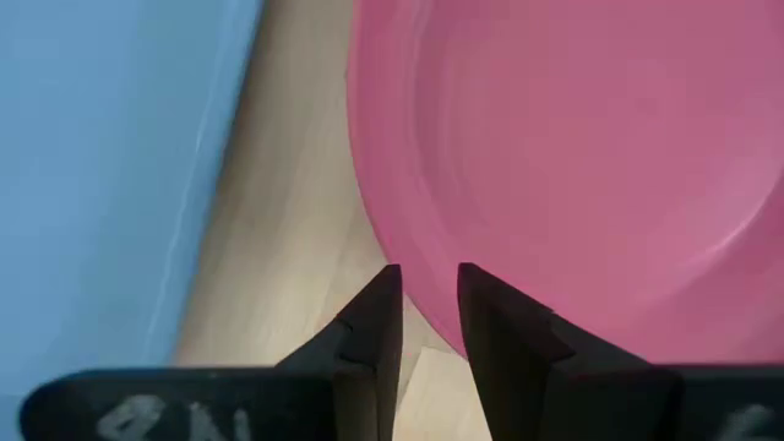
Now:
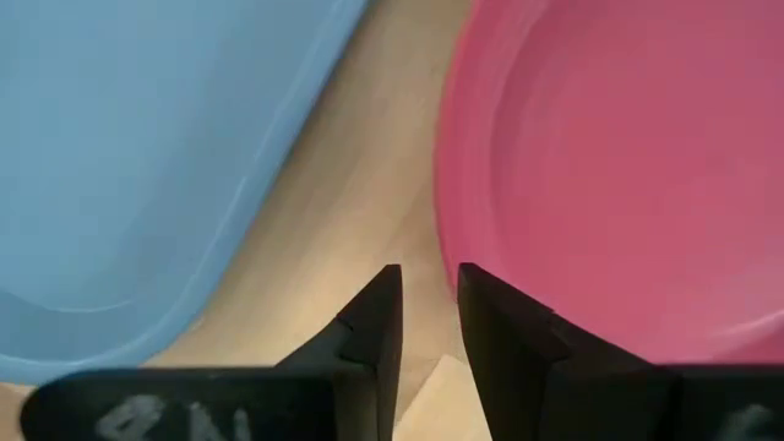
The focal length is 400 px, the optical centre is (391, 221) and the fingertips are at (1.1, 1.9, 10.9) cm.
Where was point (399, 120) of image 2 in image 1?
[322, 130]
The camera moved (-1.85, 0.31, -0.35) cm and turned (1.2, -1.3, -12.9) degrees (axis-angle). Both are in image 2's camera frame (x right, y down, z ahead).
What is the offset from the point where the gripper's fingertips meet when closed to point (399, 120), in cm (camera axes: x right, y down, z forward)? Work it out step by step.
In image 1: (322, 130)
Lens distortion: small
Corrected for the turn = (322, 130) rotated by (-1.2, 1.3, 12.9) degrees = (352, 127)
Disparity in x = 352 - 399 = -47 px
Pixels from centre = 352 - 391 = -39 px
Depth = (focal length · move right - pixels from centre · move ahead) / disparity = (400 · (-1.85) - (-39) · (-0.35)) / (-47) = (-740 - 13.65) / (-47) = -753.65 / (-47) = 16.0 cm
Right of the camera = (x - centre x) · depth / focal length = (399 - 391) · 16.0 / 400 = 0.3 cm
Down from the camera = (y - centre y) · depth / focal length = (120 - 221) · 16.0 / 400 = -4.0 cm
From the fingertips = (right, down, depth) - fingertips = (0.3, -4.0, 16.0) - (1.1, 1.9, 10.9) = (-0.8, -5.9, 5.1) cm
Would the fingertips close on that exact spot? no
